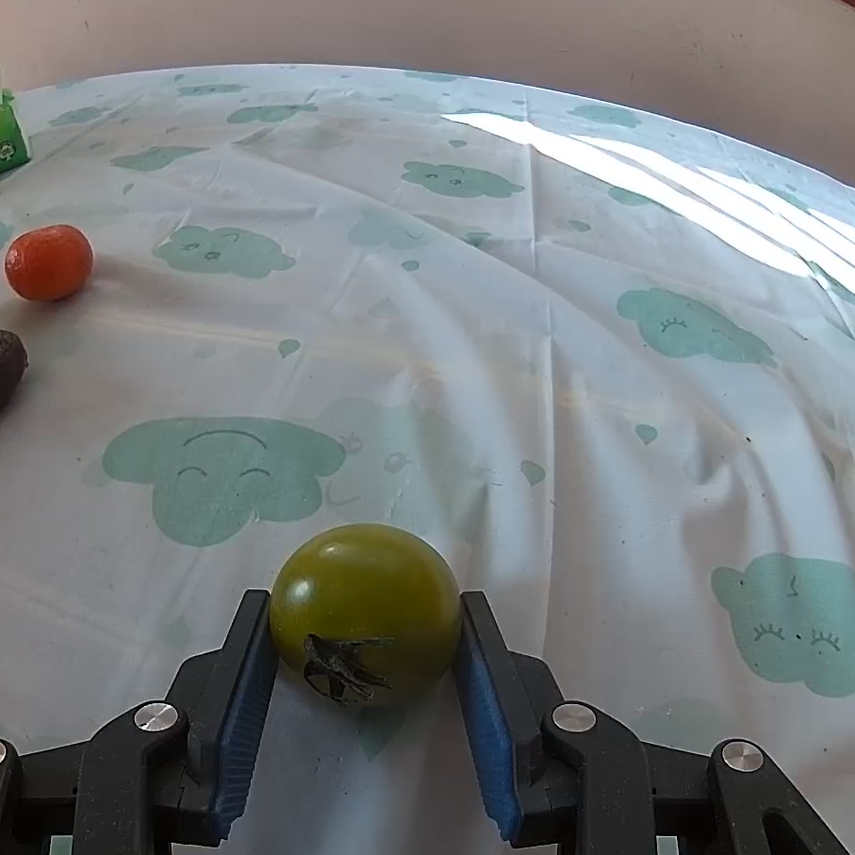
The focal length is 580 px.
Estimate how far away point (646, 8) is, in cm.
48.2
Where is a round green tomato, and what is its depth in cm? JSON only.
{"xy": [367, 599], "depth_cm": 10.1}
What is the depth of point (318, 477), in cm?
15.5
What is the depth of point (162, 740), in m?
0.07
